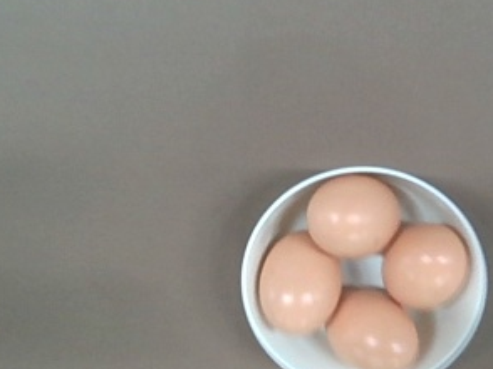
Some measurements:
Prompt: Is the egg at pixel 354,212 more or less of a hazard to an arm working on the right side of the view than to one on the left?
Response: more

Prompt: Relative to the white bowl at pixel 445,329, is the camera's pointing error a leftward one?
Response: yes

Prompt: Gust hitting the white bowl at pixel 445,329 on its outward-facing side: would it move left or right in the photo?
Response: left

